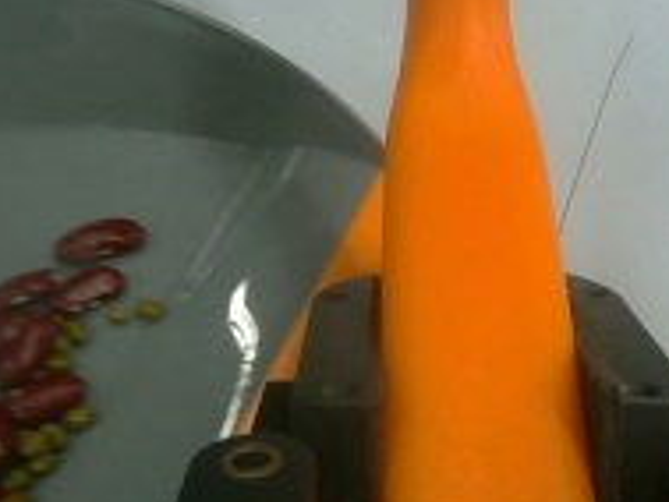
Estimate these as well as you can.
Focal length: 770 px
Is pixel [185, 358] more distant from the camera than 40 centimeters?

no

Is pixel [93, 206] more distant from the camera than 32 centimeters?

no

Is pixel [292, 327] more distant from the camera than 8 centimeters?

yes

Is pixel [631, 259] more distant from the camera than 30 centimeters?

no

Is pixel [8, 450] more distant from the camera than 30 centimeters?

no

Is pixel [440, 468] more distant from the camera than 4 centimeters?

yes

